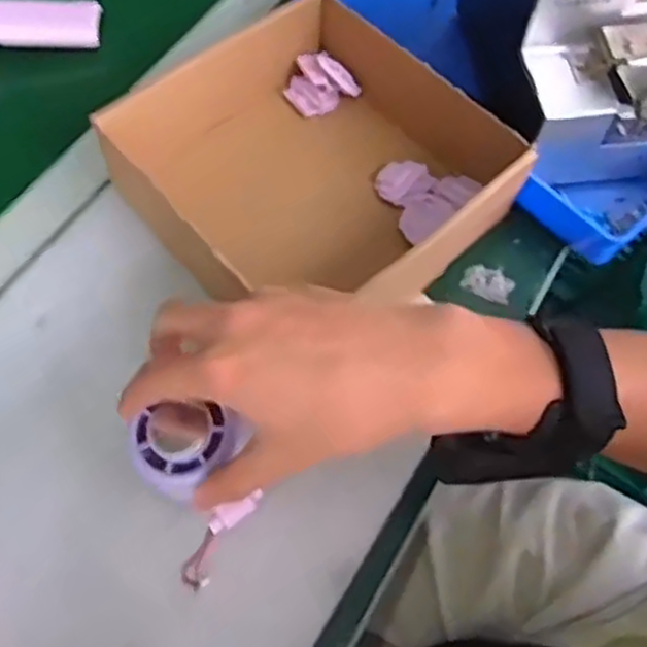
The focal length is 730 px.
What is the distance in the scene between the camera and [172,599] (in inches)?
15.93

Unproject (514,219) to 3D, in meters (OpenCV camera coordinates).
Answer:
(0.133, -0.076, 0.503)

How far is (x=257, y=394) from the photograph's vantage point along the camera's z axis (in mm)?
320

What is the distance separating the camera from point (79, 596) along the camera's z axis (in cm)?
40.8

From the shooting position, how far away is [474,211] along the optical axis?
0.463m

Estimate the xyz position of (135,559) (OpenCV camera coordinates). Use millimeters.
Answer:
(-100, 120, 413)

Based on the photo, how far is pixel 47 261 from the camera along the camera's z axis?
0.475 meters

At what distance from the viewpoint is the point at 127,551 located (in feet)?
1.362

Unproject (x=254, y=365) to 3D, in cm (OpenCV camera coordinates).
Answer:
(-2.9, 1.5, 32.0)

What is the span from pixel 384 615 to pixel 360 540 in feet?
0.554

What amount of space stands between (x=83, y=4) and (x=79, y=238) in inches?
8.26

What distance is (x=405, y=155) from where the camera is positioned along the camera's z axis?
0.516 meters

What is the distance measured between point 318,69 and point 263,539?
0.319 m

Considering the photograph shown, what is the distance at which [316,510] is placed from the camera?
0.400 m

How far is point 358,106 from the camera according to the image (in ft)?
1.737
